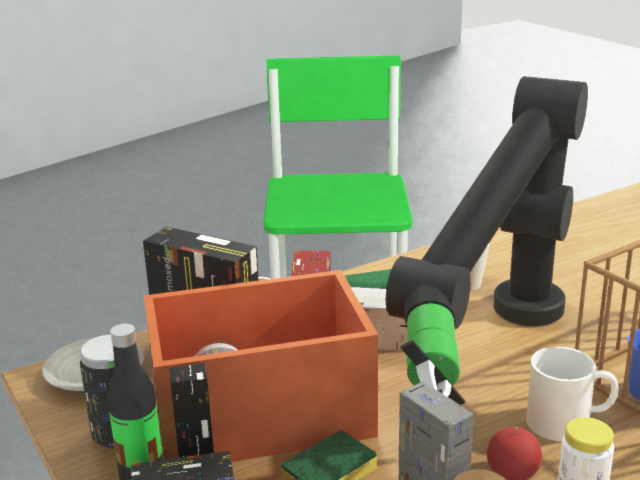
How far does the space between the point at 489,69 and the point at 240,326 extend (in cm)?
490.0

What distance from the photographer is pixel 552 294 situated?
160.3cm

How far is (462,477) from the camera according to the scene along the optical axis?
107.3 centimetres

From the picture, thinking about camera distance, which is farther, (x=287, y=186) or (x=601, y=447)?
(x=287, y=186)

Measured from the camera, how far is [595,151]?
14.784 feet

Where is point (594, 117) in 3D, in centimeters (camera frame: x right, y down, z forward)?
(150.0, -66.9, 499.9)

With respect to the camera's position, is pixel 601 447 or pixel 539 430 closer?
pixel 601 447

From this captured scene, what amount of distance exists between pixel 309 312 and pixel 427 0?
518.0 cm

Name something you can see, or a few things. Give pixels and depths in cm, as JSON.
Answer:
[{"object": "mug", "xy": [560, 394], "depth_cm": 125.6}, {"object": "bottle", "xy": [131, 405], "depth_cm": 115.4}]

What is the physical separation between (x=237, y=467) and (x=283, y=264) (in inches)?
74.77

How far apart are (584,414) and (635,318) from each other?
0.15 meters

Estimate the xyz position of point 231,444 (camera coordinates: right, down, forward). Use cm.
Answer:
(-12.1, 28.0, 125.1)

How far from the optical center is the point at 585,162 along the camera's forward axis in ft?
14.34

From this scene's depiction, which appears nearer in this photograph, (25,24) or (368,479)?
(368,479)

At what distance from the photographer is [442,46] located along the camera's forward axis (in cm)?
649.7

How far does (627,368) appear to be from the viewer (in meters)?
1.33

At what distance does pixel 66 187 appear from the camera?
423.7 centimetres

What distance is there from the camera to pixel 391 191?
2.87 meters
